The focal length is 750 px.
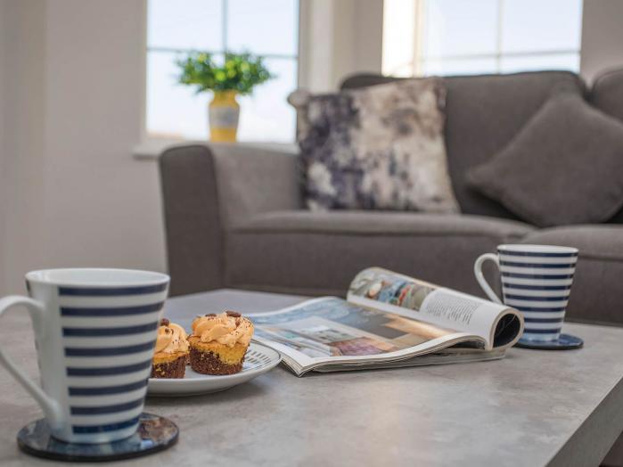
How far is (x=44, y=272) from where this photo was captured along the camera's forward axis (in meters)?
0.47

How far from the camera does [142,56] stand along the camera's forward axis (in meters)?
3.18

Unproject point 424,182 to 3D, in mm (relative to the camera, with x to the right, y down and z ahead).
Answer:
(348, -158, 2303)

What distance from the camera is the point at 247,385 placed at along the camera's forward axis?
0.67m

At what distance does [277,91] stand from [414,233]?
1.90m

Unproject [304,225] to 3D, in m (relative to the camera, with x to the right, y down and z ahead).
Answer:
(-0.02, -0.02, 2.00)

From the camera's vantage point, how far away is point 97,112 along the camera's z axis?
9.99 ft

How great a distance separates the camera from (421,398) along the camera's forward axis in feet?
2.09

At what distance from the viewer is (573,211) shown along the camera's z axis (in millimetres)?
2078

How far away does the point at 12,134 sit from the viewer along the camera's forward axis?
9.56 feet

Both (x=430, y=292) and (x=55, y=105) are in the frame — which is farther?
(x=55, y=105)

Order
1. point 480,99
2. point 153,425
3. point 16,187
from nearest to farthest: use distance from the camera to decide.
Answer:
point 153,425
point 480,99
point 16,187

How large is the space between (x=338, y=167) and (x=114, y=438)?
6.31 feet

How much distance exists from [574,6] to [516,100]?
4.99 ft

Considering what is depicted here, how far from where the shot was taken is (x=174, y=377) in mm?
626

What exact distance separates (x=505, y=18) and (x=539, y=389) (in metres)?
3.43

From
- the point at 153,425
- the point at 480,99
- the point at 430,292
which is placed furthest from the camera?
the point at 480,99

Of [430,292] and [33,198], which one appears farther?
[33,198]

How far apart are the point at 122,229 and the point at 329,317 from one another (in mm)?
2293

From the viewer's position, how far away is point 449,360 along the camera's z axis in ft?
2.60

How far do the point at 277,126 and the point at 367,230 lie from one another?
5.87 ft

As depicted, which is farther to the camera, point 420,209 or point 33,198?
point 33,198

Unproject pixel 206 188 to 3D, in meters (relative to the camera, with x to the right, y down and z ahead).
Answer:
(-0.29, -0.12, 2.05)
